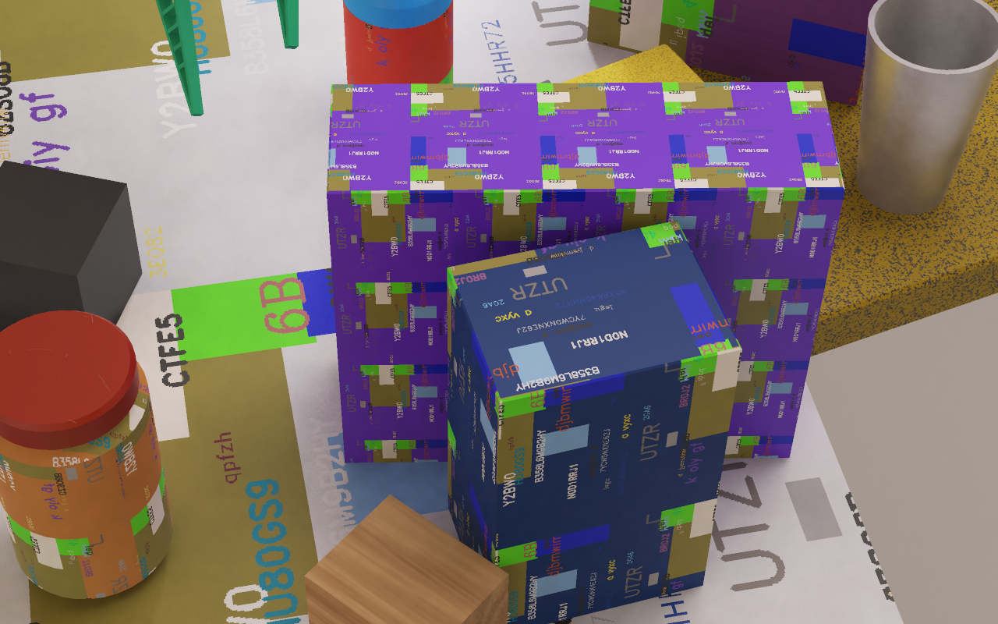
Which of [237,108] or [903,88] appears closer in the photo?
[903,88]

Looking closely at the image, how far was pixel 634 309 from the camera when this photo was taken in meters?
0.724

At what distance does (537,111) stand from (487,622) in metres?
0.204

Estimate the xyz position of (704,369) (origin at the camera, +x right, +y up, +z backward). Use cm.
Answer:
(7.5, -2.1, -71.5)

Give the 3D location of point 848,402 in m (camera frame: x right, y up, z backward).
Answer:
(0.380, -0.098, -2.117)

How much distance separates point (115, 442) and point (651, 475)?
207mm

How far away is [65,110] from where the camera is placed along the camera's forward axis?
102.0 cm

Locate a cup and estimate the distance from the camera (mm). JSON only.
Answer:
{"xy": [920, 101], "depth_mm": 914}

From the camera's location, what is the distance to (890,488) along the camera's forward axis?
2039 mm

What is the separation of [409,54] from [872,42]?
0.227m

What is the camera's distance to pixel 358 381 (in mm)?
825

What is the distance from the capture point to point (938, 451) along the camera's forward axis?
2.074m

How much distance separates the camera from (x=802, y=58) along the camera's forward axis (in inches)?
40.18

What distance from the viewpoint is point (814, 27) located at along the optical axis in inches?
39.53

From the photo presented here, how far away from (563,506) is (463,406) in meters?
0.056

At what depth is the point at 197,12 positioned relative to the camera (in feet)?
3.529

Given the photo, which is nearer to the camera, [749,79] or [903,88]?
[903,88]

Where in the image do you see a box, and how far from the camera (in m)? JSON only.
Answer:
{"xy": [562, 186], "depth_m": 0.746}

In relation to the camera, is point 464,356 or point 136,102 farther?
point 136,102
